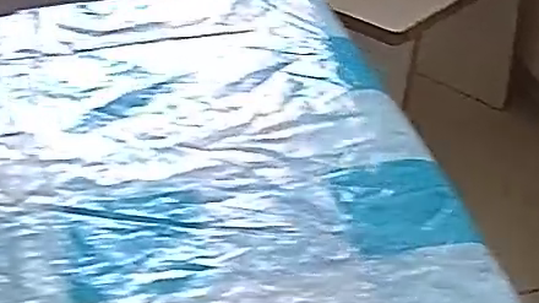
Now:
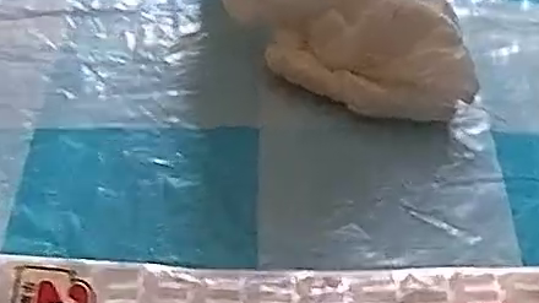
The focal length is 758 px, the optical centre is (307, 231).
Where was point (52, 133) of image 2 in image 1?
out of view
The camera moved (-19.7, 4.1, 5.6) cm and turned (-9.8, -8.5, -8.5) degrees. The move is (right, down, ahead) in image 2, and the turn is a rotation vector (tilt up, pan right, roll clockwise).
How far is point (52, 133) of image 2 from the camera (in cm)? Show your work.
In image 1: out of view, so can't triangulate
Estimated depth ≈ 17.2 cm
